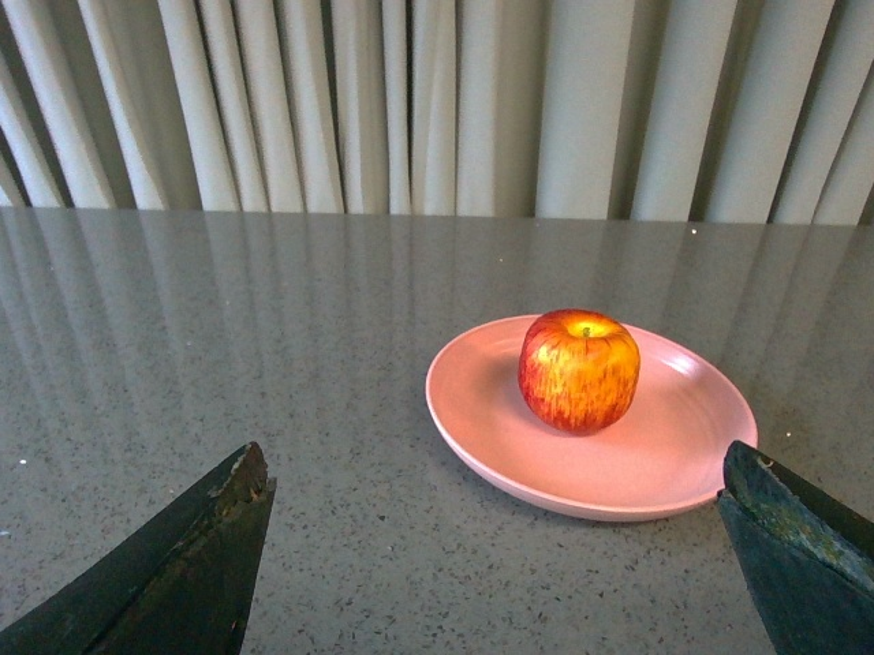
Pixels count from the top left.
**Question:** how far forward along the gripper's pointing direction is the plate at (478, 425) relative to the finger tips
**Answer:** About 18.9 centimetres, forward only.

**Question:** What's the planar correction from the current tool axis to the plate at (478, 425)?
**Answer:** It's 1.8 centimetres to the right and 14.9 centimetres down.

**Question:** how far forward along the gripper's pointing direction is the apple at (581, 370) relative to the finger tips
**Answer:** About 17.3 centimetres, forward only.

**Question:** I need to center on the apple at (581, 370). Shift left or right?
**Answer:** Should be right.

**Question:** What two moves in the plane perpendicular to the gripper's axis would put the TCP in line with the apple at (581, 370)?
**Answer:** To center the apple at (581, 370) on the tool axis, the gripper moves 7.1 centimetres to the right and 9.8 centimetres down.

